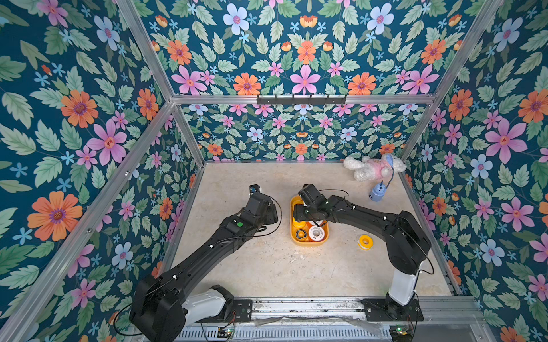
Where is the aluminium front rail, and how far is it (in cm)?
(266, 311), 76.6 cm
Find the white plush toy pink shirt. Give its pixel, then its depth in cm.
(366, 169), 105.7 cm
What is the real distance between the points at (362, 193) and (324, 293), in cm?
52.8
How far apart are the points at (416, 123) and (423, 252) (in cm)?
83.1
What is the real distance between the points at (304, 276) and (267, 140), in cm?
70.8
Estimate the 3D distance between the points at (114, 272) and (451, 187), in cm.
130.2
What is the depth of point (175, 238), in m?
0.986
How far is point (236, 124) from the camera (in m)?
1.065
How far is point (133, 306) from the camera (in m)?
0.418
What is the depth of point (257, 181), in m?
1.142
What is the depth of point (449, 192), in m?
0.903
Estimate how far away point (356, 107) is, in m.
1.003
